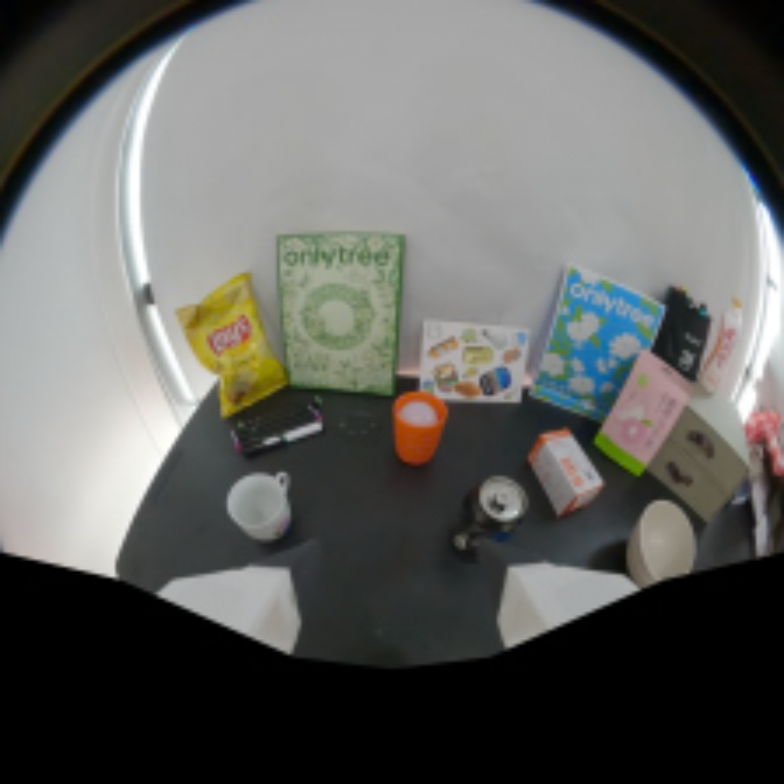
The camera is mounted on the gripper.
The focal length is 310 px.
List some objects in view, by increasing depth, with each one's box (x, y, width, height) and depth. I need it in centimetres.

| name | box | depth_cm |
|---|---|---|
| black soda can | [452, 476, 76, 84] | 28.3 |
| white mug | [228, 472, 62, 70] | 35.4 |
| orange and white box | [528, 430, 78, 88] | 37.0 |
| pink and green box | [595, 350, 95, 126] | 38.4 |
| orange cup | [392, 392, 56, 74] | 42.0 |
| blue floral magazine | [528, 266, 137, 158] | 44.1 |
| yellow chip bag | [175, 273, 112, 143] | 46.4 |
| green magazine | [276, 231, 130, 165] | 47.5 |

